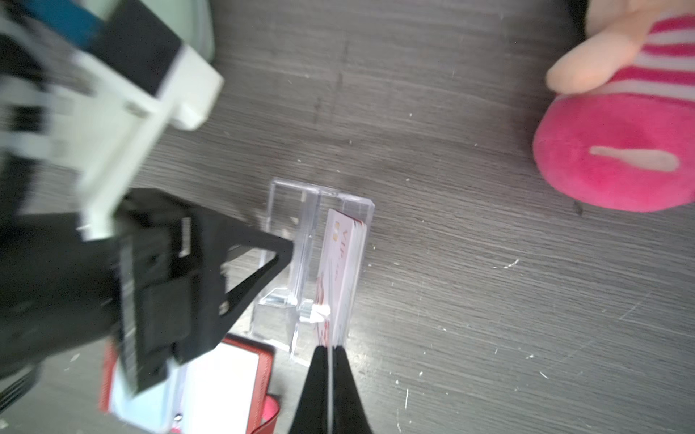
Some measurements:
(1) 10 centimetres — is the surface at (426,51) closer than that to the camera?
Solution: no
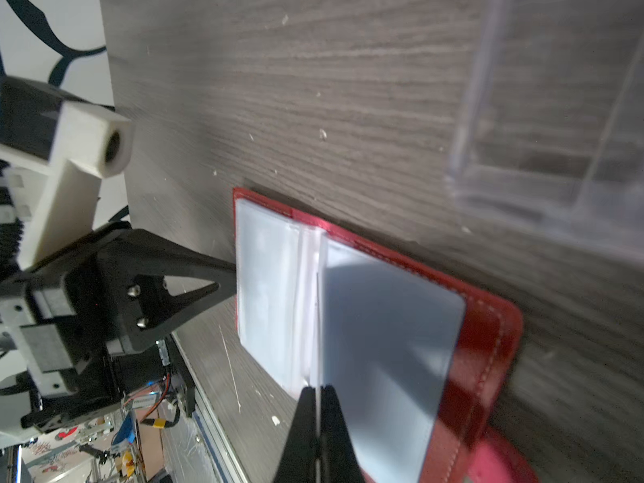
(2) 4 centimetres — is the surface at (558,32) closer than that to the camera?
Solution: no
